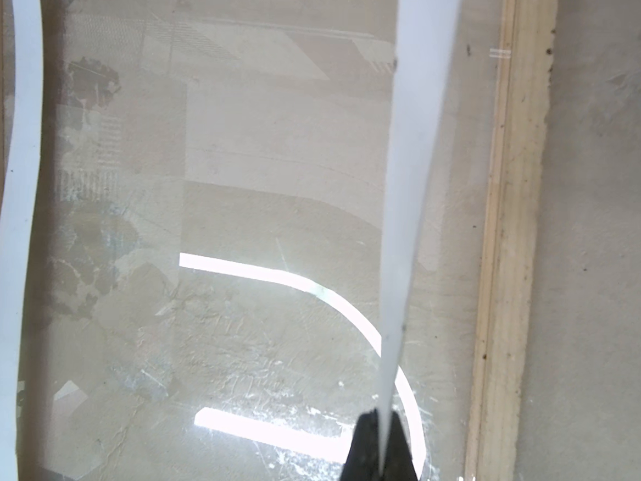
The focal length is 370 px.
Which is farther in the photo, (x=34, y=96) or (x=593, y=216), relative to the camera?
(x=34, y=96)

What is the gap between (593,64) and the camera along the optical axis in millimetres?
140

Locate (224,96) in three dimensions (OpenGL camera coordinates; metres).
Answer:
(-0.049, 0.072, -0.206)

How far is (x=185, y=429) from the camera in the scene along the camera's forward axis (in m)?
0.233

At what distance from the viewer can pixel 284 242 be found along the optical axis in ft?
0.656

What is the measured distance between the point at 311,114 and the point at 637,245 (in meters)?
0.160

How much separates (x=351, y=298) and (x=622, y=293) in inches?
4.84

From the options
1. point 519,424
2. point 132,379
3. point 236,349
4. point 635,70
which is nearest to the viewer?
point 635,70

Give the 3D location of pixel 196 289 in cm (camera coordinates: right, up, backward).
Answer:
(-6.7, -2.6, -22.2)

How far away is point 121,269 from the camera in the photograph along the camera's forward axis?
24.1cm

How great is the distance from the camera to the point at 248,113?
0.202 meters

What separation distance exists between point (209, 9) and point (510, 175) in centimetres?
17.4

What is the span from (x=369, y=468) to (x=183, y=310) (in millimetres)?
174

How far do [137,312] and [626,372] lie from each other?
256 mm

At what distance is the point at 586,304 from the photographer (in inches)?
5.84

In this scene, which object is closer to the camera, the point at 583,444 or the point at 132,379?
the point at 583,444

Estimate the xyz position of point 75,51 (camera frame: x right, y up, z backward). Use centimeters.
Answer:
(-14.1, 10.4, -24.1)

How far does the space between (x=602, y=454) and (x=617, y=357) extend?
43 millimetres

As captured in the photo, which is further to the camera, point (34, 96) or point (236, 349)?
point (34, 96)

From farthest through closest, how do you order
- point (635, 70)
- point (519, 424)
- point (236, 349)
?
point (236, 349)
point (519, 424)
point (635, 70)

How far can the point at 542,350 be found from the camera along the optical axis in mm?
157

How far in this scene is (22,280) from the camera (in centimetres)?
27.1

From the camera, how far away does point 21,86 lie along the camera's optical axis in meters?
0.259
